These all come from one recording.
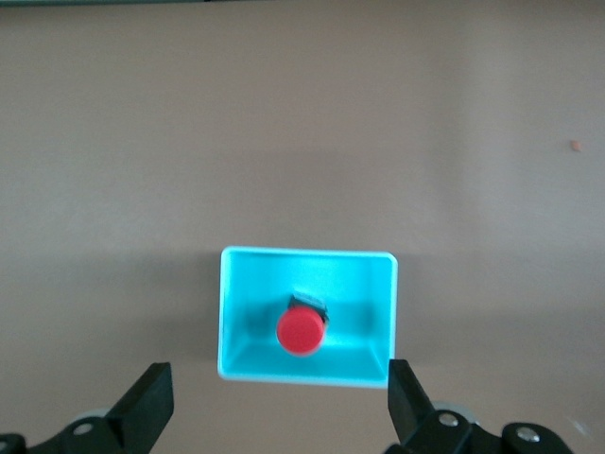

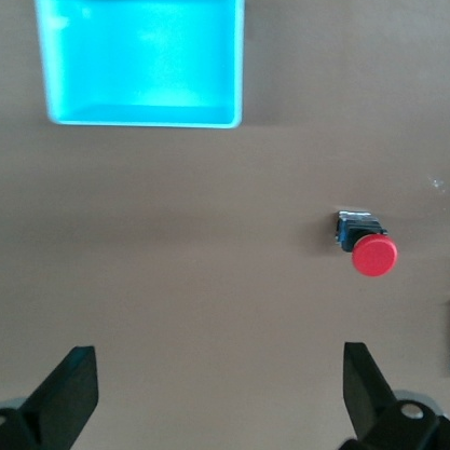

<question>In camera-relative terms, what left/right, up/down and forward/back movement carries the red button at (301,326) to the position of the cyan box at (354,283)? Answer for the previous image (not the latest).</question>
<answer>5.2 centimetres right, 2.4 centimetres up, 7.7 centimetres forward</answer>
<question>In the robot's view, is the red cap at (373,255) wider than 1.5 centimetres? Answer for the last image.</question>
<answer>yep</answer>
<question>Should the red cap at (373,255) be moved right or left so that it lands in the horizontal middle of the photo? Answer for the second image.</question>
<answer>left</answer>
